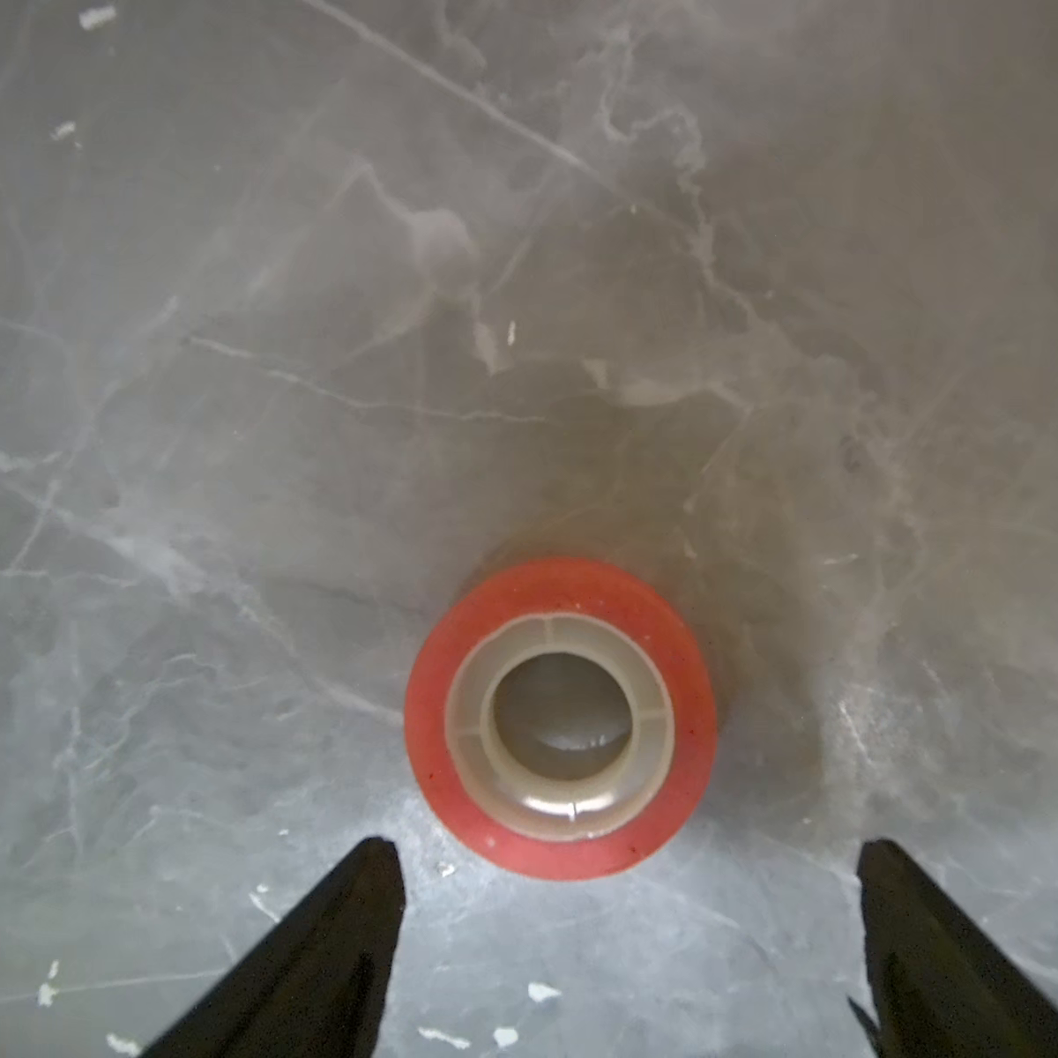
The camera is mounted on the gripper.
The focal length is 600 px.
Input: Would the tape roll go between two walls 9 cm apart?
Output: yes
